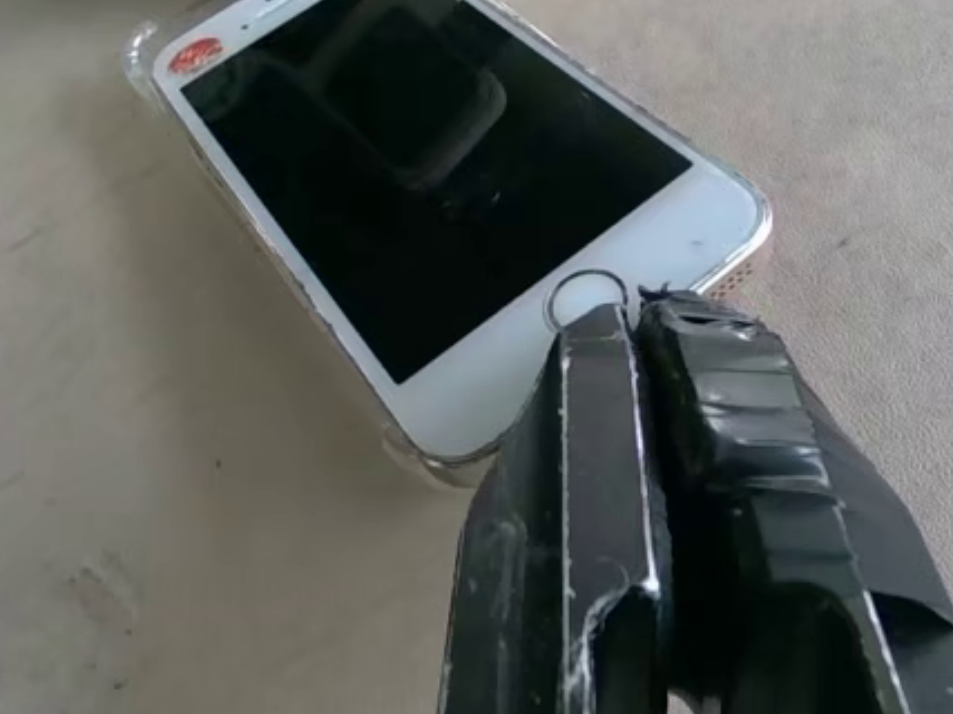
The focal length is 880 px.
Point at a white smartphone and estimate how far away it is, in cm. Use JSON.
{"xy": [454, 193], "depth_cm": 13.9}
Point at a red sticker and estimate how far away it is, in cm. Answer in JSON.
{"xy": [206, 50], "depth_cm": 17.6}
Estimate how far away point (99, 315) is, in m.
0.156
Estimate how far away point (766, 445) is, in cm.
6.5
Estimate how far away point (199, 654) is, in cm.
11.9
